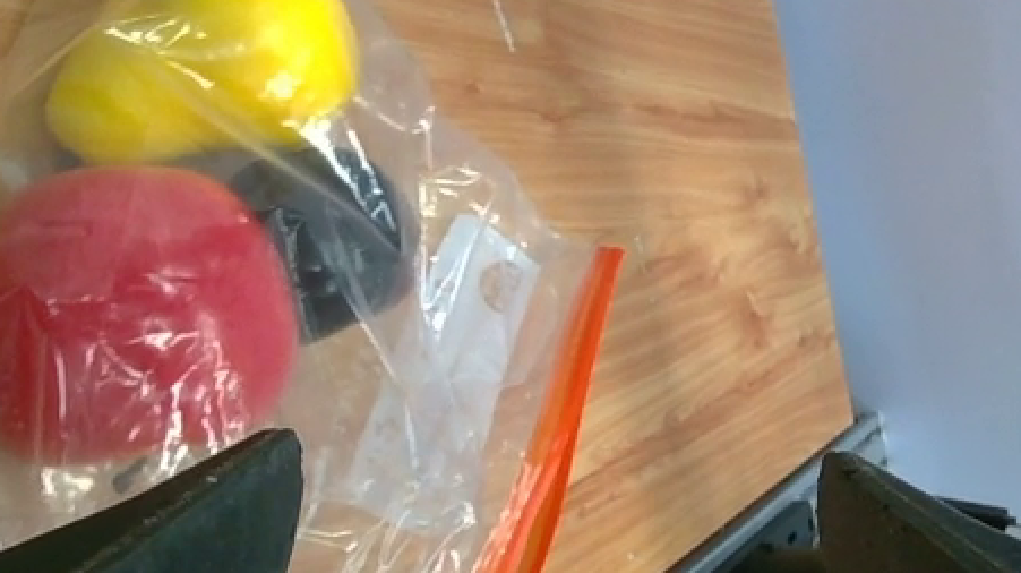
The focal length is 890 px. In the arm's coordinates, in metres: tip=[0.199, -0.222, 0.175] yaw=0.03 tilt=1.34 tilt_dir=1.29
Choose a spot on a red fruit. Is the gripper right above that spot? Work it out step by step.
Red fruit: at (125, 302)
Going straight down, the gripper lands at: (90, 521)
Gap right in the image ≈ -0.036 m, ignoring height (the point only appears right of the landing spot because of the viewpoint)
Gap up in the image ≈ 0.038 m
Image right, in the arm's axes = (cos(yaw), sin(yaw)) = (cos(0.03), sin(0.03)) = (1.000, 0.030)
Image up, in the arm's axes = (-sin(yaw), cos(yaw)) = (-0.030, 1.000)
Move = gap right × image right + gap up × image up = -0.036 × (1.000, 0.030) + 0.038 × (-0.030, 1.000) = (-0.037, 0.037) m
Target = tip + move = (0.199, -0.222) + (-0.037, 0.037) = (0.162, -0.185) m
Length of the move = √((-0.037)² + 0.037²) = 0.052 m
Lined up (within 0.02 m)? 0.052 ≥ 0.02, so no
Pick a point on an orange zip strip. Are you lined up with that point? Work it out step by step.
Orange zip strip: at (508, 571)
Going straight down, the gripper lands at: (90, 521)
Gap right in the image ≈ 0.109 m
Gap up in the image ≈ -0.007 m
Image right, in the arm's axes = (cos(yaw), sin(yaw)) = (cos(0.03), sin(0.03)) = (1.000, 0.030)
Image up, in the arm's axes = (-sin(yaw), cos(yaw)) = (-0.030, 1.000)
Move = gap right × image right + gap up × image up = 0.109 × (1.000, 0.030) + (-0.007) × (-0.030, 1.000) = (0.109, -0.004) m
Target = tip + move = (0.199, -0.222) + (0.109, -0.004) = (0.308, -0.226) m
Length of the move = √(0.109² + (-0.004)²) = 0.109 m
Lined up (within 0.02 m)? 0.109 ≥ 0.02, so no
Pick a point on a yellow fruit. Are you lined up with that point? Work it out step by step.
Yellow fruit: at (220, 41)
Going straight down, the gripper lands at: (90, 521)
Gap right in the image ≈ -0.019 m, ignoring height (the point only appears right of the landing spot because of the viewpoint)
Gap up in the image ≈ 0.119 m
Image right, in the arm's axes = (cos(yaw), sin(yaw)) = (cos(0.03), sin(0.03)) = (1.000, 0.030)
Image up, in the arm's axes = (-sin(yaw), cos(yaw)) = (-0.030, 1.000)
Move = gap right × image right + gap up × image up = -0.019 × (1.000, 0.030) + 0.119 × (-0.030, 1.000) = (-0.023, 0.118) m
Target = tip + move = (0.199, -0.222) + (-0.023, 0.118) = (0.176, -0.104) m
Length of the move = √((-0.023)² + 0.118²) = 0.120 m
Lined up (within 0.02 m)? 0.120 ≥ 0.02, so no
